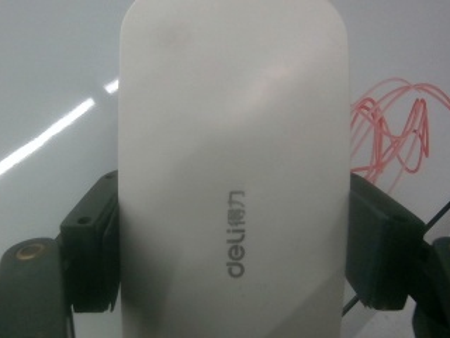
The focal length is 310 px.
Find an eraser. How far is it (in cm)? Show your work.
Pixel: (234, 169)
Opposite edges: (118, 169), (349, 169)
Size in pixels = 349 - 118 = 231 px
Physical size ≈ 6.2 cm
Depth = focal length * physical size / size in pixels = 310 * 6.2 / 231 = 8.3 cm
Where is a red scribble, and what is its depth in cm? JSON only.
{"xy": [397, 130], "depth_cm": 16.8}
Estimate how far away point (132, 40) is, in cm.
8.1
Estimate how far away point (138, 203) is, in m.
0.08
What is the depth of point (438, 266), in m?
0.06
